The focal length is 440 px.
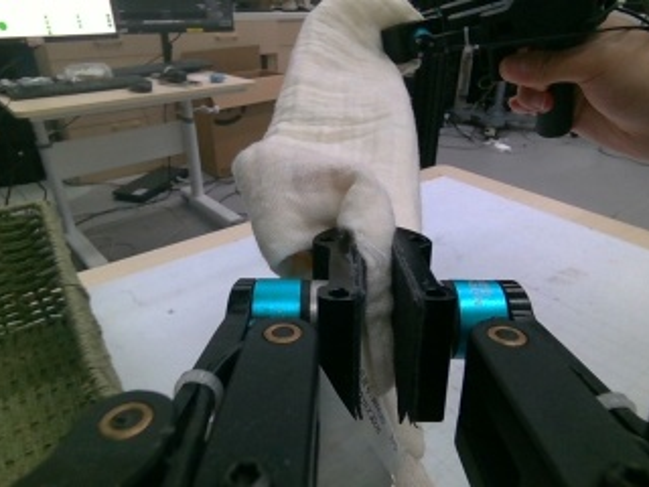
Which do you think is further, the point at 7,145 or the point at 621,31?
the point at 7,145

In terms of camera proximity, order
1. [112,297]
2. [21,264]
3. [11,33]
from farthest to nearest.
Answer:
1. [11,33]
2. [112,297]
3. [21,264]

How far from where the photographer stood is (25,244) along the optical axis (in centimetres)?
37.1

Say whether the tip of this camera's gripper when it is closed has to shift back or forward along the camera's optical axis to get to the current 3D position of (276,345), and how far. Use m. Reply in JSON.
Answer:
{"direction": "back", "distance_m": 0.045}

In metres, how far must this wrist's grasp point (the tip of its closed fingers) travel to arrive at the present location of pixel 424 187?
0.63

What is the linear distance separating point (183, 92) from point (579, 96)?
141.2 centimetres

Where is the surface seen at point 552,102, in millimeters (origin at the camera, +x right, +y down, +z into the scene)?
(160, -99, 308)

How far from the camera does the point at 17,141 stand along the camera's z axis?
233.5 centimetres

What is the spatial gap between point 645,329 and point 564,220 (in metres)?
0.24

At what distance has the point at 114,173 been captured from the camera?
2535mm

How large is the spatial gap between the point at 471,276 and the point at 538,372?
0.44m

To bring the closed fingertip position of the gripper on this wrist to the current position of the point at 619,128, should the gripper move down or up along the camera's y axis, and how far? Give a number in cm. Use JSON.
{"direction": "up", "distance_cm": 8.4}

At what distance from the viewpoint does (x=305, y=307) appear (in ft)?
0.28

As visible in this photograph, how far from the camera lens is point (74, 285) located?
26.1 centimetres

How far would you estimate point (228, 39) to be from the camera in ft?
8.50

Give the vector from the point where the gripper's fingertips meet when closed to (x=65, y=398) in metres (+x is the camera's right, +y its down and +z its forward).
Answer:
(-0.205, 0.110, 0.217)

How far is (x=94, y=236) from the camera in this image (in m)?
1.96

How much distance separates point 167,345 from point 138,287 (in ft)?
0.35

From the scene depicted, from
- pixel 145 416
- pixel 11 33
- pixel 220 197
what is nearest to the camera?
pixel 145 416

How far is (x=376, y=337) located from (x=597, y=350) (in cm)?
36.0

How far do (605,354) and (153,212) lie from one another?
2126 millimetres

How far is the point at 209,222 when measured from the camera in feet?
6.82

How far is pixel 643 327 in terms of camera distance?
0.41 meters

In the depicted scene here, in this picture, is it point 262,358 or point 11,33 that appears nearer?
point 262,358

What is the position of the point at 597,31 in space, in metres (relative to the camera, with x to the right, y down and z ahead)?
(0.162, -0.126, 0.259)

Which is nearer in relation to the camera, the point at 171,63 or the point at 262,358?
the point at 262,358

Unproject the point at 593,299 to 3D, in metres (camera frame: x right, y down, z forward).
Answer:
(0.276, 0.057, 0.449)
